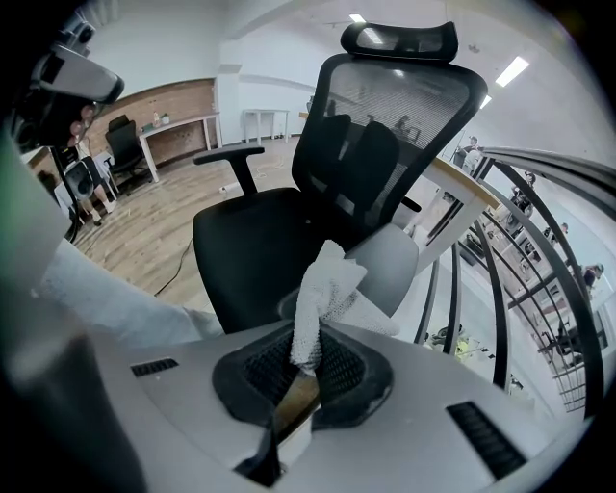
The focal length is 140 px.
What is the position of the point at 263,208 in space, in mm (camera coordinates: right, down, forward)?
(-168, -141, 493)

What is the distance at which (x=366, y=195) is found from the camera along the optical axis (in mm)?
380

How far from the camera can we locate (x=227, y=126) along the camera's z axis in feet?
6.816

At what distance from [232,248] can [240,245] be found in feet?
0.078

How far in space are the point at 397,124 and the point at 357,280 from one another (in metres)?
0.391

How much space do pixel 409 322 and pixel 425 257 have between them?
1.285 feet

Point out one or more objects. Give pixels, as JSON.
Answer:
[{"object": "cloth", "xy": [326, 300]}]

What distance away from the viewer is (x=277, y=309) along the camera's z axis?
0.372 ft

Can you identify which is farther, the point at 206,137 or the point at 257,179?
the point at 206,137

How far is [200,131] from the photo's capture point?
185.6 centimetres

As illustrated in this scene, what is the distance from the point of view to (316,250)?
1.351 feet

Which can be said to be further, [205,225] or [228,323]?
[205,225]

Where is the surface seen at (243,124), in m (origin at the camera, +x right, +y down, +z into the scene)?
(-1.357, -2.521, 2.284)

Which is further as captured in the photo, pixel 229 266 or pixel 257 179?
pixel 257 179

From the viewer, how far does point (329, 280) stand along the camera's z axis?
4.75 inches

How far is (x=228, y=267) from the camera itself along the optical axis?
333 mm

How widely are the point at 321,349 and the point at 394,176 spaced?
14.96 inches

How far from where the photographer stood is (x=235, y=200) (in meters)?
0.493
